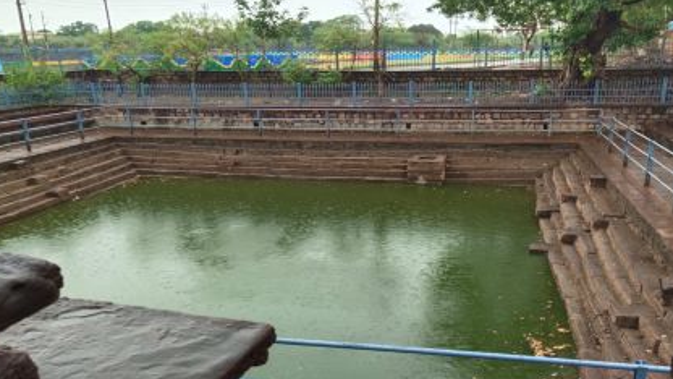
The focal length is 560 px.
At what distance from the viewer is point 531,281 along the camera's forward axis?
25.7 ft

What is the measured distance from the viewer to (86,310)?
7.29 ft

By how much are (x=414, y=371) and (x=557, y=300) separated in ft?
8.78

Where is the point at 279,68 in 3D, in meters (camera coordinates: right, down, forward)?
(-1.98, -4.18, 19.82)

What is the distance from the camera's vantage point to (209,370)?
1.80 meters

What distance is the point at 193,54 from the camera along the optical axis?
69.3ft

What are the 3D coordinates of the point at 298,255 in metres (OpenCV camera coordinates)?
(-0.61, 1.06, 9.05)

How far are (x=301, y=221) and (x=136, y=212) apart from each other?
3550 mm

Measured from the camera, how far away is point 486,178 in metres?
13.3

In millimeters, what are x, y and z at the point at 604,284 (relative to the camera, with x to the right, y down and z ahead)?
(3377, 1191, 6860)

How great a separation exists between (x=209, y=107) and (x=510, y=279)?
1201cm

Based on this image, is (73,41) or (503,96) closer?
(503,96)

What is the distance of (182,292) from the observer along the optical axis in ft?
25.5

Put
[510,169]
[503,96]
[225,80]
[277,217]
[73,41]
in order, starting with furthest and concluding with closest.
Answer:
[73,41], [225,80], [503,96], [510,169], [277,217]

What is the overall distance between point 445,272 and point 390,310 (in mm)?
1506

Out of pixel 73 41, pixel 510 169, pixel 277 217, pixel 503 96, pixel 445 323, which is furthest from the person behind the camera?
pixel 73 41

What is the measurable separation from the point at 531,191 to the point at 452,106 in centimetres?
406

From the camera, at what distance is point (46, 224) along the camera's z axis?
11.0 metres

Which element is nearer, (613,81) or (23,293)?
(23,293)

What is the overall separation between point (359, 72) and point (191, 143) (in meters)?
6.28

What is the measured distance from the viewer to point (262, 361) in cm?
202

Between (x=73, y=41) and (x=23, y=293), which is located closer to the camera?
(x=23, y=293)

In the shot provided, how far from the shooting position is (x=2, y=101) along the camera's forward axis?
1840 centimetres
